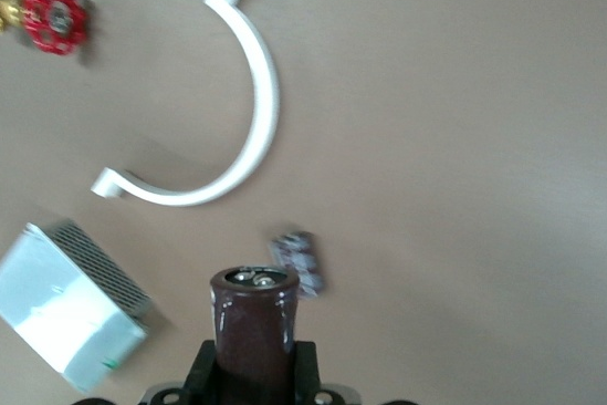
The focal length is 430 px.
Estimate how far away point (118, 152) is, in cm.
36.3
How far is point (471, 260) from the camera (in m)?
0.328
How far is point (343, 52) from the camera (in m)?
0.310
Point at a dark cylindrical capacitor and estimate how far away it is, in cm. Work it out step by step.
Pixel: (254, 299)
Edge pixels: (219, 366), (293, 366)
Size in the image = 293 − 219 = 74 px
True size ≈ 2.5 cm
Depth = focal length × true size / size in the image = 430 × 2.5 / 74 = 14.5 cm
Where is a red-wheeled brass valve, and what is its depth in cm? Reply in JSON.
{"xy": [49, 11], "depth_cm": 30.6}
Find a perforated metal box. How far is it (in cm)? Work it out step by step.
Pixel: (55, 286)
Edge pixels: (13, 246), (126, 356)
Size in the image = √((126 − 13)² + (356 − 246)²) = 158 px
True size ≈ 13.4 cm
Depth = focal length × true size / size in the image = 430 × 13.4 / 158 = 36.5 cm
